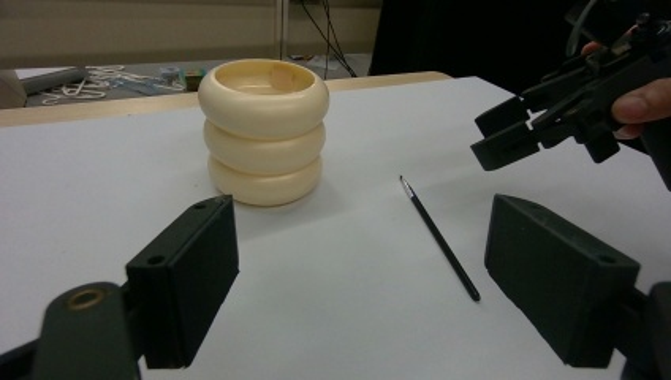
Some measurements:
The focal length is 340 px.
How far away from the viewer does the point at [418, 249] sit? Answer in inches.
11.0
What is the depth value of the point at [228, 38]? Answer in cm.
152.5
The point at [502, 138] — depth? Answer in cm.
23.5
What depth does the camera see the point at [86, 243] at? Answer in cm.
24.4
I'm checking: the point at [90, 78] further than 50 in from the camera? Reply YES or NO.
YES
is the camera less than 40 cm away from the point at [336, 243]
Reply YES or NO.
YES
